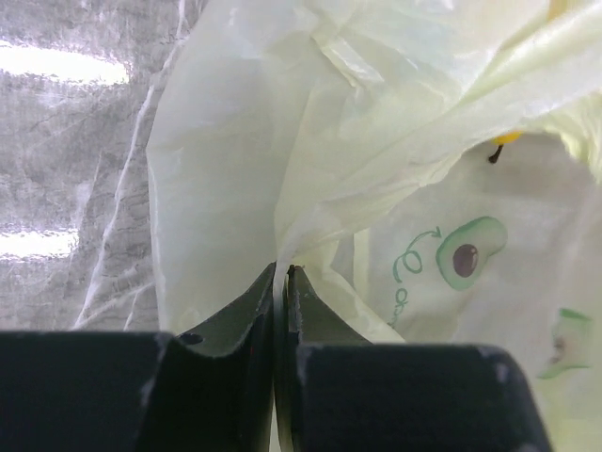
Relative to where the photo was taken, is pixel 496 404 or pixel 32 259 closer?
pixel 496 404

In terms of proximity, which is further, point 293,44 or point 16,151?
point 293,44

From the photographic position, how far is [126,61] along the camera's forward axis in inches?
5.81

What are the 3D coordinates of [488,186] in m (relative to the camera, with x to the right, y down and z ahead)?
(0.118, -0.026, 0.229)

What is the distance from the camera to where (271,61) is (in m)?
0.175

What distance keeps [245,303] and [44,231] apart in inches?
4.24

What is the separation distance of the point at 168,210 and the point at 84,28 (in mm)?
78

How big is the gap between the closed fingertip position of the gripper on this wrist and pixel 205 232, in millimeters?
53

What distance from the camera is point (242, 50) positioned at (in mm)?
167

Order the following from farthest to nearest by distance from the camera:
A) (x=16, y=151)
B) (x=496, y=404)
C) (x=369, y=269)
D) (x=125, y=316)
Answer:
1. (x=369, y=269)
2. (x=125, y=316)
3. (x=16, y=151)
4. (x=496, y=404)

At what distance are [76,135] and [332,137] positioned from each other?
11.7 cm

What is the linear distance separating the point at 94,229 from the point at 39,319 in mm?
48

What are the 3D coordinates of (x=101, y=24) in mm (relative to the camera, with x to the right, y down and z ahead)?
(-77, -79, 141)

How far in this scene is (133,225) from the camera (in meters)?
0.166

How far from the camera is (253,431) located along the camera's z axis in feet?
0.241

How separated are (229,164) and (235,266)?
0.051 m

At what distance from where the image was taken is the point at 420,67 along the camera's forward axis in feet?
0.626

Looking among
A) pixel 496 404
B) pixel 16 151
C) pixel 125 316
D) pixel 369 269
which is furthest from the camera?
pixel 369 269

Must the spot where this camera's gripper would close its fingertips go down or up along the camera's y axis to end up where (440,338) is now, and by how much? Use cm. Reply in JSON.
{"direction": "down", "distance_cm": 4.9}

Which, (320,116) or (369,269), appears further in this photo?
(369,269)

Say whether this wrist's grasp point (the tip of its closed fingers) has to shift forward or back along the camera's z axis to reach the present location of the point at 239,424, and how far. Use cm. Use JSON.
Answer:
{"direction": "back", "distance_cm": 8.6}

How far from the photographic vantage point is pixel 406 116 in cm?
19.7

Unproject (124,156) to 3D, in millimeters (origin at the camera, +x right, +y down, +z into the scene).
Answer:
(-75, -31, 157)

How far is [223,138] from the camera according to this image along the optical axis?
0.571 feet

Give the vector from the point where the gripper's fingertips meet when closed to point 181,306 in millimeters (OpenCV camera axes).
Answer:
(-53, 21, 34)

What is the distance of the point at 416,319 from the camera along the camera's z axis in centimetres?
22.0

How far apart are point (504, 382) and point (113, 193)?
6.46 inches
